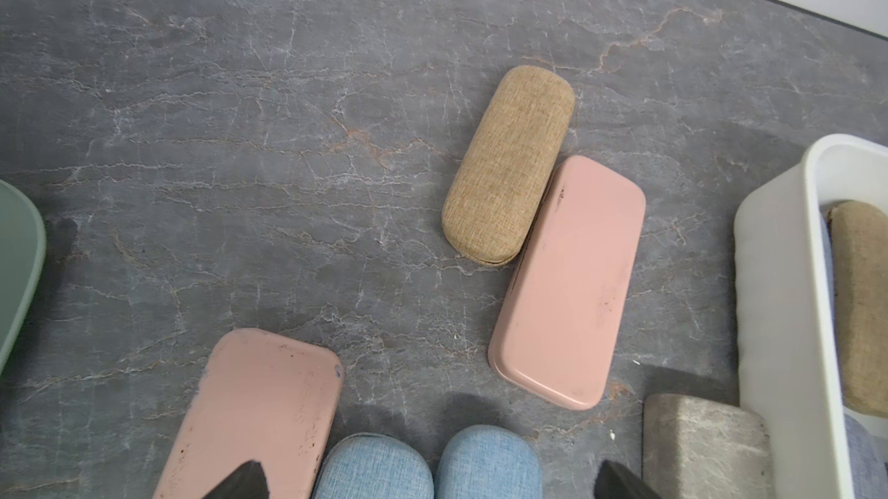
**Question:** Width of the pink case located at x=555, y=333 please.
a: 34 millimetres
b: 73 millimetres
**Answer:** b: 73 millimetres

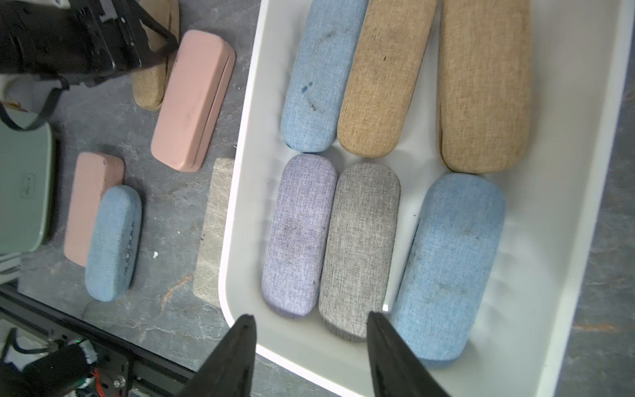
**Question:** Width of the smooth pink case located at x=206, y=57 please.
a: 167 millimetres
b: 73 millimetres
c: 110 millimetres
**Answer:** b: 73 millimetres

